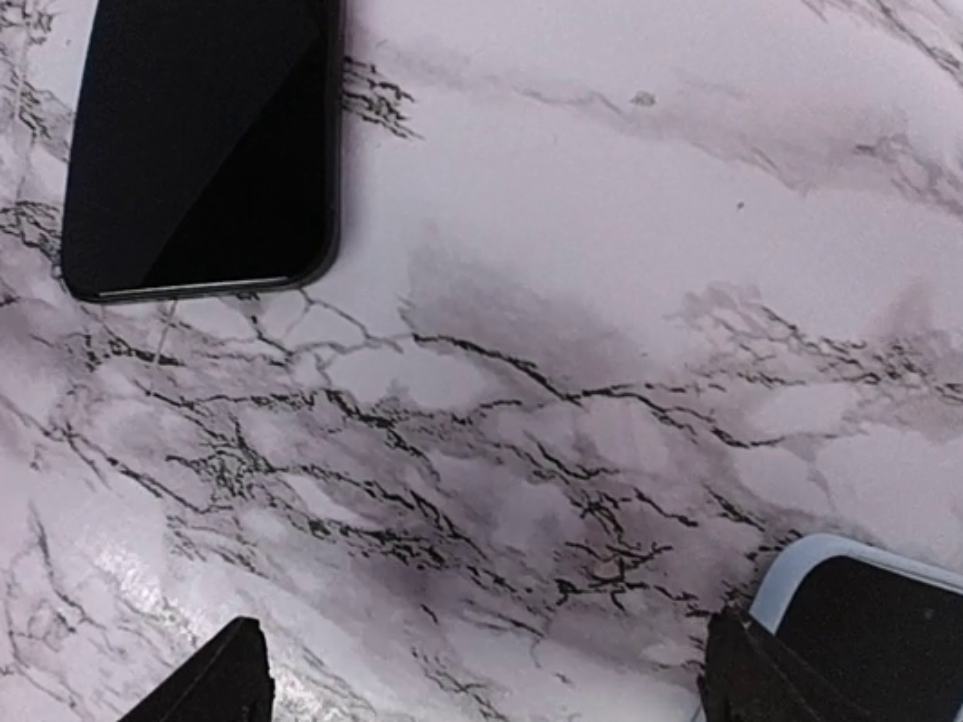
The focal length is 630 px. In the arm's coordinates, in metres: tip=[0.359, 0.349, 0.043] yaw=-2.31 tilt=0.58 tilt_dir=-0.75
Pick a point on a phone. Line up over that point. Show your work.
Phone: pixel (205, 143)
Spot straight below the gripper: (486, 602)
Offset right in the picture ≈ -0.063 m
Offset up in the picture ≈ 0.101 m
Picture right, in the arm's axes = (cos(yaw), sin(yaw)) = (cos(-2.31), sin(-2.31)) = (-0.674, -0.739)
Picture up, in the arm's axes = (-sin(yaw), cos(yaw)) = (0.739, -0.674)
Move = offset right * picture right + offset up * picture up = -0.063 * (-0.674, -0.739) + 0.101 * (0.739, -0.674) = (0.117, -0.022) m
Target = tip + move = (0.359, 0.349) + (0.117, -0.022) = (0.476, 0.327) m
Length of the move = sqrt(0.117^2 + (-0.022)^2) = 0.119 m
Already lined up (within 0.02 m)? 0.119 >= 0.02, so no
